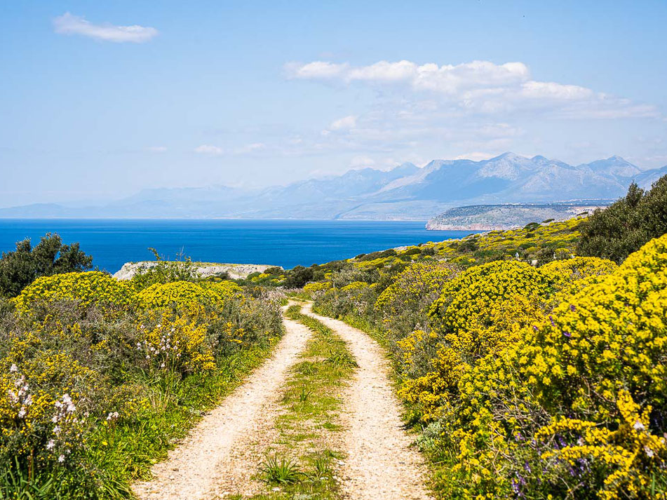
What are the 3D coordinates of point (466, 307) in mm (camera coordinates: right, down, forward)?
(3242, 1412, 11457)

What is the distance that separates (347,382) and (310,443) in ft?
14.7

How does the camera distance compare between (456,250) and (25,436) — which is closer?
(25,436)

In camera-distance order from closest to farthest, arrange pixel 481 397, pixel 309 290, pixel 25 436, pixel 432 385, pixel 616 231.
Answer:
pixel 25 436
pixel 481 397
pixel 432 385
pixel 616 231
pixel 309 290

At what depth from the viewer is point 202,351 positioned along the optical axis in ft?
38.9

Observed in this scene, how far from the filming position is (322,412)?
9.87 metres

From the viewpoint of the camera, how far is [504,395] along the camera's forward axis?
6.15 metres

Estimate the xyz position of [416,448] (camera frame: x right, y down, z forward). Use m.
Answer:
(1.40, 3.34, 7.86)

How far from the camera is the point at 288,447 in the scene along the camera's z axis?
7.92m

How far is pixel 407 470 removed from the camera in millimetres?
7084

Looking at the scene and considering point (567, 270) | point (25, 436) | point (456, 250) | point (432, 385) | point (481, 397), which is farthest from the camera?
point (456, 250)

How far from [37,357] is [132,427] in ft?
6.36

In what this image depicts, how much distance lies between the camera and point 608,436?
4192 millimetres

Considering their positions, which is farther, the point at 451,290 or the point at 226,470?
the point at 451,290

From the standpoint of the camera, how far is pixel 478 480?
17.2 feet

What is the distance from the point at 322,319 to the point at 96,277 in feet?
44.2

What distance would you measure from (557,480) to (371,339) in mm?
14069

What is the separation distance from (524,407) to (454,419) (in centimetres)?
204

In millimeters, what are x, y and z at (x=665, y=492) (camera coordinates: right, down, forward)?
(2676, 1956, 3790)

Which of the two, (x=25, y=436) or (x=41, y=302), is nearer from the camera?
(x=25, y=436)

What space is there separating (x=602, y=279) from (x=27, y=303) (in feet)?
46.2

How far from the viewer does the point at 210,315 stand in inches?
544

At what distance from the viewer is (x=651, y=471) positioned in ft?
13.0
